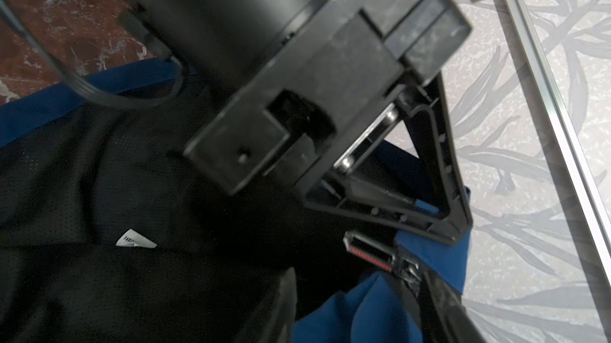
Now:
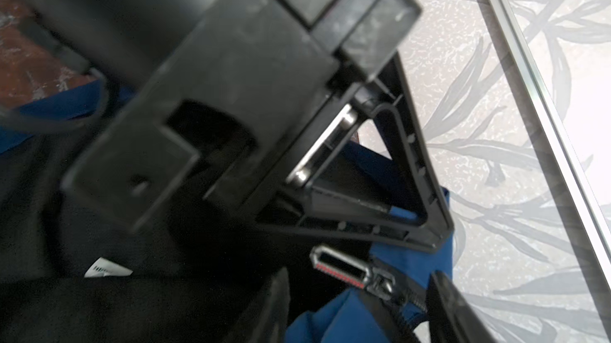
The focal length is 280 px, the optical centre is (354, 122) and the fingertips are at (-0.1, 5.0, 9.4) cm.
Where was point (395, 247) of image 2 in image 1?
[418, 237]
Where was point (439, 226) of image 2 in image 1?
[460, 221]
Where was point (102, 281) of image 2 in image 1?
[133, 251]
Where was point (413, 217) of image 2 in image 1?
[436, 211]
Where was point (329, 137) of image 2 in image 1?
[372, 131]
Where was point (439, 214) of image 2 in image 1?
[461, 210]
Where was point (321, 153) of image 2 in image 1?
[363, 145]
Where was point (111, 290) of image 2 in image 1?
[141, 260]
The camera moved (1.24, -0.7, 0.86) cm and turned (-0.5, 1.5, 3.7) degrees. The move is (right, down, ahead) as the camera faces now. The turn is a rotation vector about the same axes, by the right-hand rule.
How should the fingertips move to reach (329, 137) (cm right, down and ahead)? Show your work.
In image 1: (372, 131)
Lens distortion: small
Corrected for the turn = (372, 131) rotated by (0.5, -1.5, -3.7) degrees = (365, 128)
Parallax in x = 365 - 329 = 36 px
Pixels from centre = 365 - 354 = 11 px
Depth = (focal length · move right - pixels from centre · move ahead) / parallax = (280 · 1.24 - 11 · 0.86) / 36 = (347.2 - 9.46) / 36 = 337.74 / 36 = 9.4 cm
Right of the camera = (x - centre x) · depth / focal length = (329 - 354) · 9.4 / 280 = -0.8 cm
Down from the camera = (y - centre y) · depth / focal length = (137 - 122) · 9.4 / 280 = 0.5 cm
From the fingertips = (right, down, depth) - fingertips = (-0.8, 0.5, 9.4) - (-0.1, 5.0, 9.4) = (-0.7, -4.5, 0.0) cm
If I closed now, would that point be between the fingertips? no
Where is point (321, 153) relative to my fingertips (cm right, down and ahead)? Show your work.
In image 1: (363, 145)
Lens distortion: small
Corrected for the turn = (363, 145) rotated by (0.5, -1.5, -3.7) degrees = (357, 142)
Parallax in x = 357 - 321 = 36 px
Pixels from centre = 357 - 354 = 3 px
Depth = (focal length · move right - pixels from centre · move ahead) / parallax = (280 · 1.24 - 3 · 0.86) / 36 = (347.2 - 2.58) / 36 = 344.62 / 36 = 9.6 cm
Right of the camera = (x - centre x) · depth / focal length = (321 - 354) · 9.6 / 280 = -1.1 cm
Down from the camera = (y - centre y) · depth / focal length = (153 - 122) · 9.6 / 280 = 1.1 cm
From the fingertips = (right, down, depth) - fingertips = (-1.1, 1.1, 9.6) - (-0.1, 5.0, 9.4) = (-1.0, -3.9, 0.2) cm
If I closed now, would that point be between the fingertips? no
